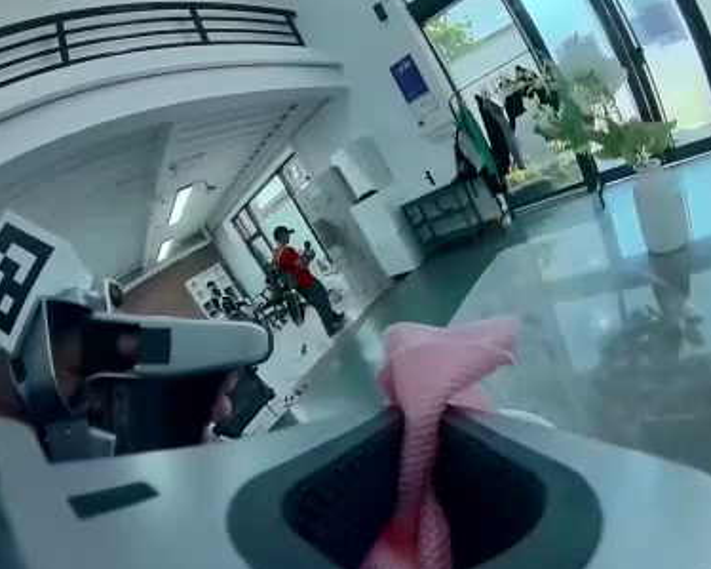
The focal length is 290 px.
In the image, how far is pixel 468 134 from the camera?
2419mm

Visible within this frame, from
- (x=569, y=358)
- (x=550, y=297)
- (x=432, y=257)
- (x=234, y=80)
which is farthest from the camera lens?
(x=432, y=257)

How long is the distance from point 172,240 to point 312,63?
4138 millimetres

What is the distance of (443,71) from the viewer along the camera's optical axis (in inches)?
99.59

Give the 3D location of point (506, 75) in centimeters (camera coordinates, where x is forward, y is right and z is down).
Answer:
(212.5, 140.4, -208.7)

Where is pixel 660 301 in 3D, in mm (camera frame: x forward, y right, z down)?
(203, 329, 25)

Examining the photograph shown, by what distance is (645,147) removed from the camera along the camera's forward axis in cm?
21.1

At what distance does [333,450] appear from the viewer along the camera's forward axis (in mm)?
73

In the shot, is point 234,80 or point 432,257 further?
point 432,257

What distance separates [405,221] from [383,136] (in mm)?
1068

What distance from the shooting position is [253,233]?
534.9 cm

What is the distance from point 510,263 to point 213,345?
1.724ft

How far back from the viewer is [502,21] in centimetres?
194.8

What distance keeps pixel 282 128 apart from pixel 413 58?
218.7cm

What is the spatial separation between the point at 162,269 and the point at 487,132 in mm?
5699

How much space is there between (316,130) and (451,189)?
2071 millimetres

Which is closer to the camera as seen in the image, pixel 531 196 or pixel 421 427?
pixel 421 427

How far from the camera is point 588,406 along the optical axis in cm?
18.7

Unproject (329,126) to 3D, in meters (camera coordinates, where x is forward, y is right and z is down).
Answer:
(3.491, -0.401, -2.061)

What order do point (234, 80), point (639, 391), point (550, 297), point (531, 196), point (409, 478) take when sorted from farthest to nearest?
point (531, 196) > point (234, 80) > point (550, 297) > point (639, 391) > point (409, 478)

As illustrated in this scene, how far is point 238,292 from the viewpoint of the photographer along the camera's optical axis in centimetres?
567.6

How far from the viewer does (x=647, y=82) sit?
1400 millimetres

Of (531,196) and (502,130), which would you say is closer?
(502,130)
